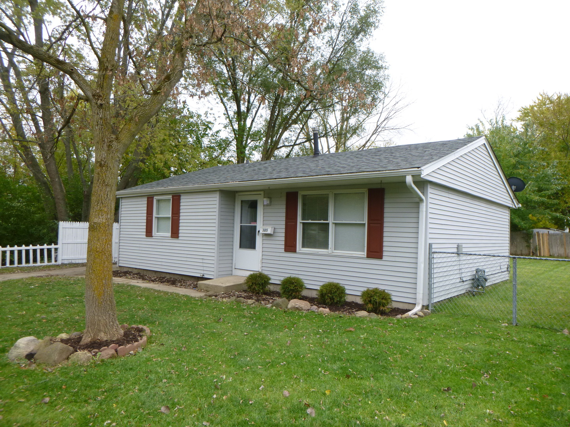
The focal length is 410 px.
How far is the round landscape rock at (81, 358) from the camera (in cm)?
456.6
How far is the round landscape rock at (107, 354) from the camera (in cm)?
478.1
